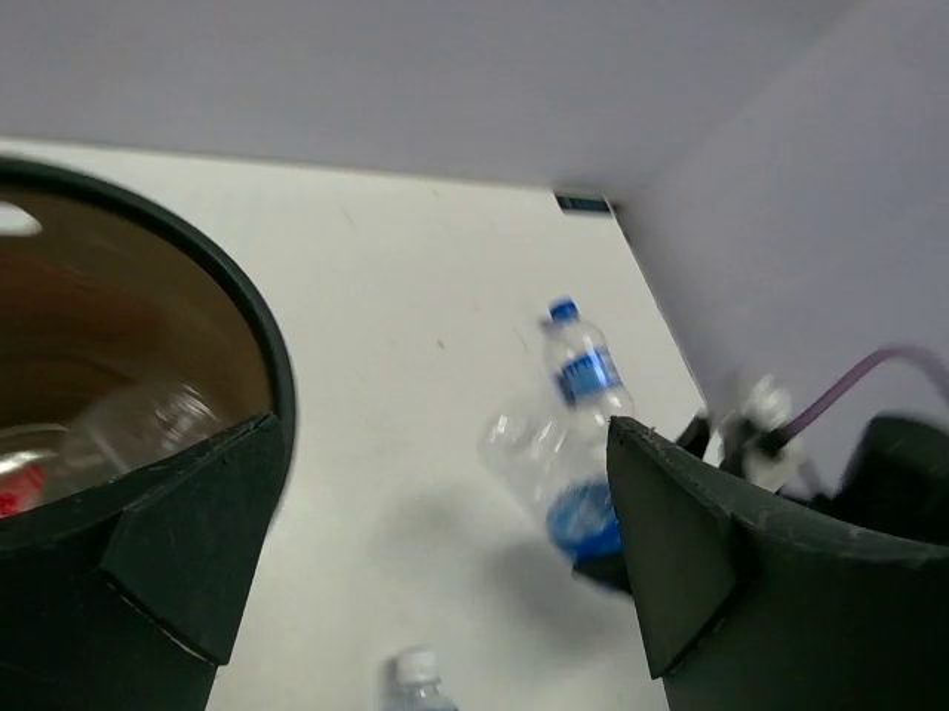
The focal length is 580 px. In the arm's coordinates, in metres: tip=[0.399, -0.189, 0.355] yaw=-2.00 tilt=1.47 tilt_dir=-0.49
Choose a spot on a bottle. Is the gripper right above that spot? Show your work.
Bottle: at (417, 665)
Where the gripper would land: (202, 610)
Gap right in the image ≈ 0.152 m
Gap up in the image ≈ -0.028 m
Image right, in the arm's axes = (cos(yaw), sin(yaw)) = (cos(-2.00), sin(-2.00)) = (-0.416, -0.909)
Image up, in the arm's axes = (-sin(yaw), cos(yaw)) = (0.909, -0.416)
Move = gap right · image right + gap up · image up = 0.152 · (-0.416, -0.909) + (-0.028) · (0.909, -0.416) = (-0.089, -0.127) m
Target = tip + move = (0.399, -0.189) + (-0.089, -0.127) = (0.310, -0.316) m
Distance to move = √((-0.089)² + (-0.127)²) = 0.155 m
Lined up (within 0.02 m)? 0.155 ≥ 0.02, so no
